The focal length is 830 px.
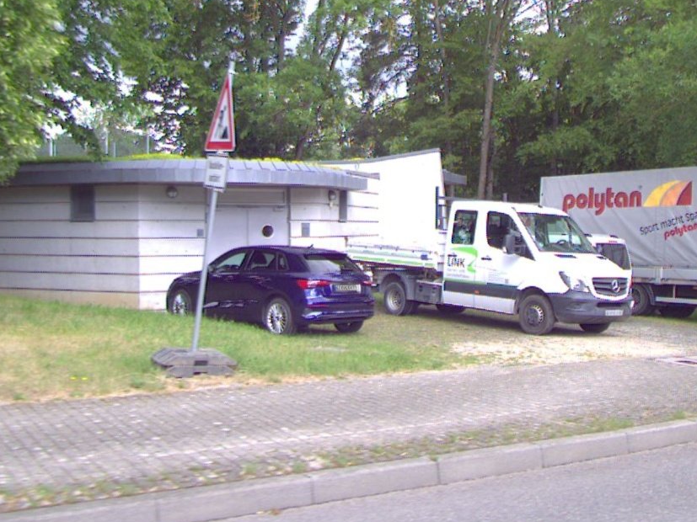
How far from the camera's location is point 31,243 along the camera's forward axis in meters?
18.4

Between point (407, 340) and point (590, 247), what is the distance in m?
5.08

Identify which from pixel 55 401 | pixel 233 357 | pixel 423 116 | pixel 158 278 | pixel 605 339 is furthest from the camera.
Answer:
pixel 423 116

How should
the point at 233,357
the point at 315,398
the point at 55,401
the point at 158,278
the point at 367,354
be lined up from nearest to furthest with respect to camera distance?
1. the point at 55,401
2. the point at 315,398
3. the point at 233,357
4. the point at 367,354
5. the point at 158,278

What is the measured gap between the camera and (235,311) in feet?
46.7

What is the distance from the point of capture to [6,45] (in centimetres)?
860

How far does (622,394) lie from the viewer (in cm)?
826

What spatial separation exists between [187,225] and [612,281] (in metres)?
8.87

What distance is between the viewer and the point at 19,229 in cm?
1847

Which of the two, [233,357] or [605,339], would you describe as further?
[605,339]

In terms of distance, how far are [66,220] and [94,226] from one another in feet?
2.44

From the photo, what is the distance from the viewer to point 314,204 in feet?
63.3

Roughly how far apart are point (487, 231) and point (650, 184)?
21.1 ft

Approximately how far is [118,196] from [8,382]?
1100 cm

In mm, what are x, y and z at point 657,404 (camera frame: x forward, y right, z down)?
(7804, 2880, 1291)

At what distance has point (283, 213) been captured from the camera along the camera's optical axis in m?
19.0

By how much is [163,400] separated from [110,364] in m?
1.23

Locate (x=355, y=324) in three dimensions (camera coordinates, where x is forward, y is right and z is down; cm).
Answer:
(1425, 10, 105)

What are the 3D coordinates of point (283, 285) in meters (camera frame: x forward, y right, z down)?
(12.91, -1.03, 0.37)

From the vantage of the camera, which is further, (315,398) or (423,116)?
(423,116)

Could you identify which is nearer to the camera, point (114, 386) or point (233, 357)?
point (114, 386)

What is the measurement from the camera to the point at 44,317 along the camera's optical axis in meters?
10.4

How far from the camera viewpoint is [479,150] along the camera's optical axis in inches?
1472
